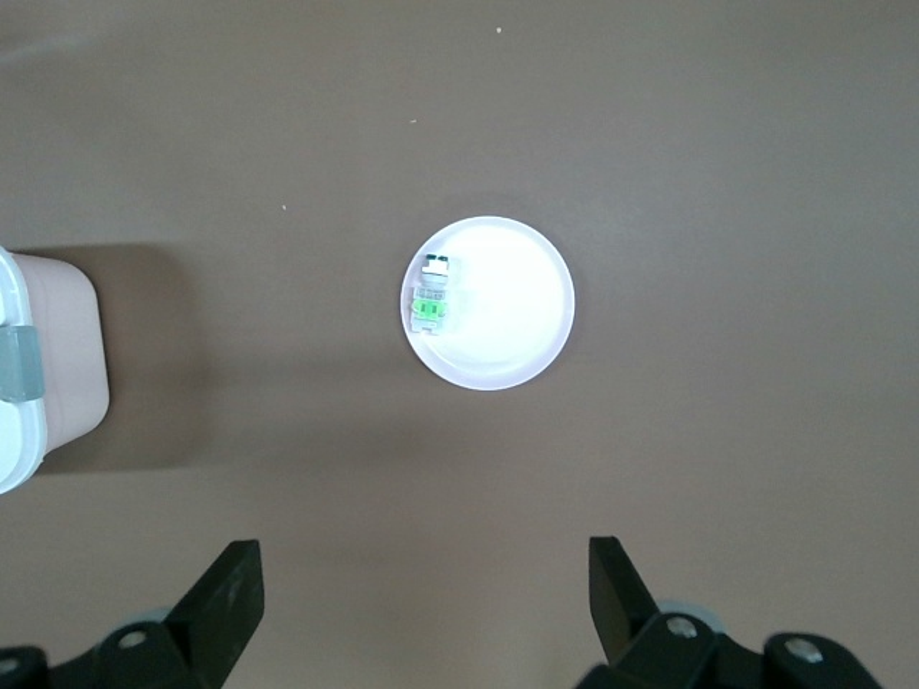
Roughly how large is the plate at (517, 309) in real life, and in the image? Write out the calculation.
True size ≈ 18.7 cm
Opposite edges: (399, 304), (575, 304)
Size in the image = 575 − 399 = 176 px
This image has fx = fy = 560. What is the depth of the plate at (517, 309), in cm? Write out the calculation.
Distance = focal length × true size / size in the image = 560 × 18.7 / 176 = 59.5 cm
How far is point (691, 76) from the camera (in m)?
0.574
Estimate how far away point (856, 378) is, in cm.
60.4
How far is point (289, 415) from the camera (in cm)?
62.7
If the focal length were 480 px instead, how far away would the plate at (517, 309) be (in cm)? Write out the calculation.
Distance = focal length × true size / size in the image = 480 × 18.7 / 176 = 51.0 cm
